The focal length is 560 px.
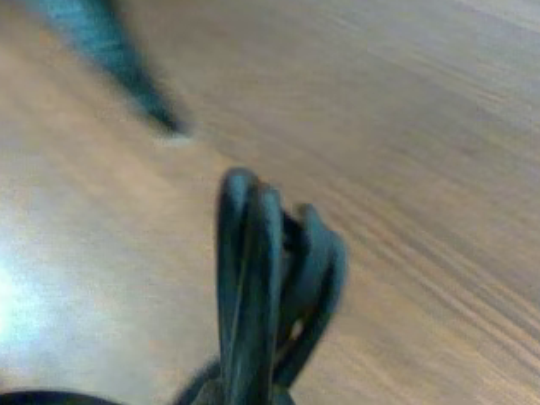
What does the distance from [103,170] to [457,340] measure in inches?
12.68

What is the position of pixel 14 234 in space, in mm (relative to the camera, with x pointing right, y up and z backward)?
(-218, -28, -465)

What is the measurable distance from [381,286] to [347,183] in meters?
0.092

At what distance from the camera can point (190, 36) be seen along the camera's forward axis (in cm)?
58.4

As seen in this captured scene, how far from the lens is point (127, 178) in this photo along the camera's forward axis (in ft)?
1.579

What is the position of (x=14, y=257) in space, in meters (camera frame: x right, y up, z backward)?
(-0.211, -0.045, -0.450)

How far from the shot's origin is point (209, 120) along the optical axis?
1.662ft

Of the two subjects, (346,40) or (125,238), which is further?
(346,40)

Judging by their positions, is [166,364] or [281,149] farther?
[281,149]

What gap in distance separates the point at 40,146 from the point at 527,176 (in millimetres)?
425

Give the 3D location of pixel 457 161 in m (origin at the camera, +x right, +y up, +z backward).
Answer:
(0.146, 0.032, -0.439)

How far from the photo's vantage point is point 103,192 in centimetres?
47.6

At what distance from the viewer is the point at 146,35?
0.599 metres

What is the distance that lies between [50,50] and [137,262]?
31.4 cm

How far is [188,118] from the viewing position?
512 mm

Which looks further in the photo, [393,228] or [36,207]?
[36,207]

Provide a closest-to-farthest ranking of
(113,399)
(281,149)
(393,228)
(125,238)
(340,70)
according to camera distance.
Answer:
(113,399), (393,228), (125,238), (281,149), (340,70)

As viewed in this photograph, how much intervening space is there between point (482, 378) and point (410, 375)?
4.3 cm

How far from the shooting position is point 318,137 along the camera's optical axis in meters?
0.475

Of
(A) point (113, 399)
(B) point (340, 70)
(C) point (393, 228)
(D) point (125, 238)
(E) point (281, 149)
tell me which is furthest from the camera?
(B) point (340, 70)

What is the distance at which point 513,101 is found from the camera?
46.5cm

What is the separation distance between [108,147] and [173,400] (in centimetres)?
24.7

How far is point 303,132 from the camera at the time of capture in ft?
1.576
